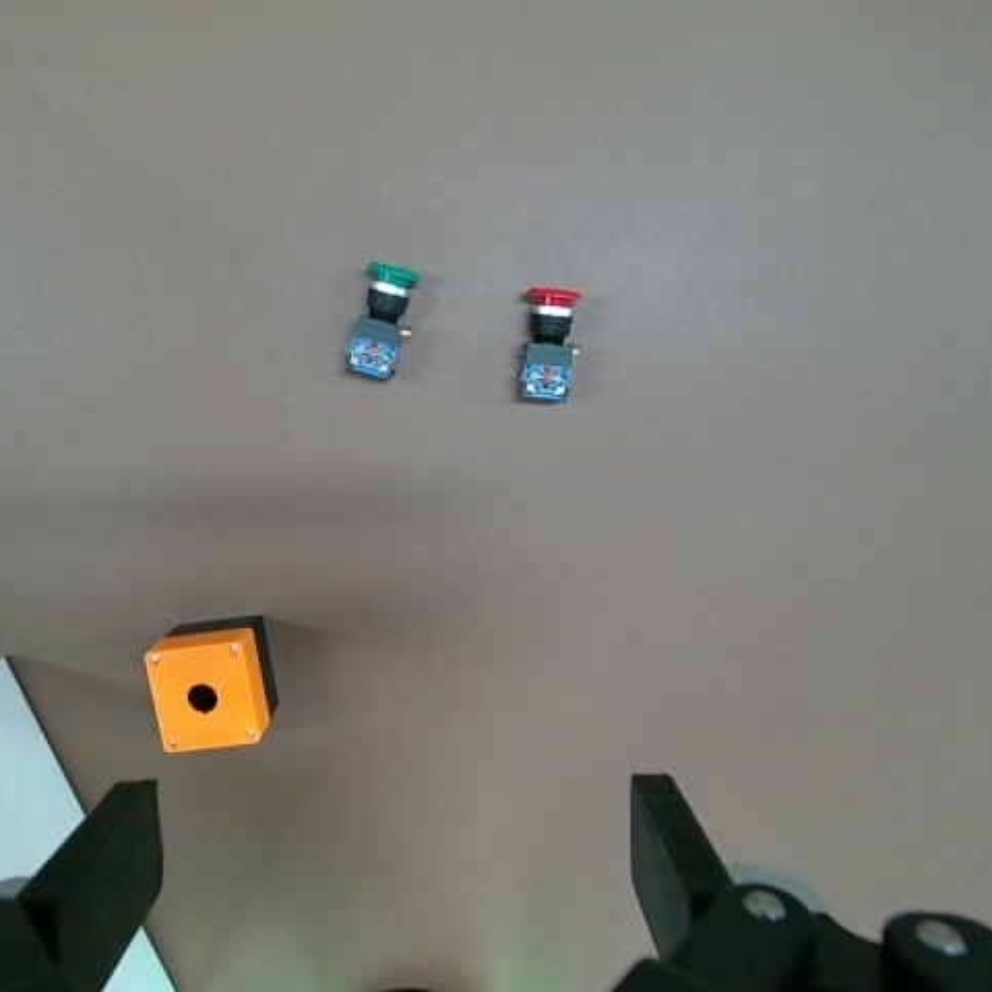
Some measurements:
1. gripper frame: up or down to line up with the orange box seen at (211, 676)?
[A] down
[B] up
[A] down
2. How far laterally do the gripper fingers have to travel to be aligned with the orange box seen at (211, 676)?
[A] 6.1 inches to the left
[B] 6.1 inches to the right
[A] 6.1 inches to the left
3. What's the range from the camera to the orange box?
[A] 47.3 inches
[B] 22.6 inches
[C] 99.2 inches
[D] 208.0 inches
[B] 22.6 inches
